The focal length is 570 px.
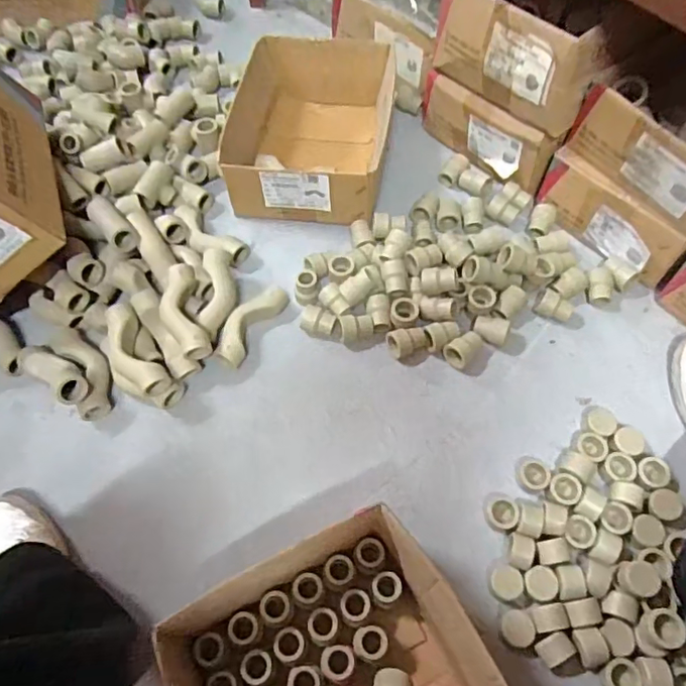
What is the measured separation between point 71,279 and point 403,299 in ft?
1.32

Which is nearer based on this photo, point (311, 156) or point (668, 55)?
point (668, 55)

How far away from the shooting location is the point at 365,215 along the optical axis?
754 millimetres

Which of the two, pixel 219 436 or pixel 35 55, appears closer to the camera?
pixel 219 436

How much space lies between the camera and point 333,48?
0.83 metres

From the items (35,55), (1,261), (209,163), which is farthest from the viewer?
(35,55)

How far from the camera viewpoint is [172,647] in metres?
0.47

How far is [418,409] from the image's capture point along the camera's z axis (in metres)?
0.67

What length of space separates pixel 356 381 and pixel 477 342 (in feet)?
0.50

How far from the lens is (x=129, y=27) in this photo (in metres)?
0.91

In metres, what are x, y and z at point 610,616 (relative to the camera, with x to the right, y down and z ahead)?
(0.259, 0.265, 0.551)

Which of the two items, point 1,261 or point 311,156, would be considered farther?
point 311,156

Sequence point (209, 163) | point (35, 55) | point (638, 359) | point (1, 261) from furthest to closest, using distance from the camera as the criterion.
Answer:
point (35, 55), point (209, 163), point (638, 359), point (1, 261)

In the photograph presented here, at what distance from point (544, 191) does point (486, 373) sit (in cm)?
27.5

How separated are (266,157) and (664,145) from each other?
0.50m

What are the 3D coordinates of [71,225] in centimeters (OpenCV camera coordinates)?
(-33.7, -14.6, 70.8)

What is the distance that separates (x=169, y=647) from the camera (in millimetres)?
462

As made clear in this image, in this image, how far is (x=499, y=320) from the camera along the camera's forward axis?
0.70 m

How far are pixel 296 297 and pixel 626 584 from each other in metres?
0.48

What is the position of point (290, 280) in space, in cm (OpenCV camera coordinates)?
(-7.1, -8.4, 76.8)

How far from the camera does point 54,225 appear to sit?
626 millimetres

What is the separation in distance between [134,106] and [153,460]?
1.750 feet

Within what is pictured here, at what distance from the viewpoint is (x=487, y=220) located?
2.579 feet
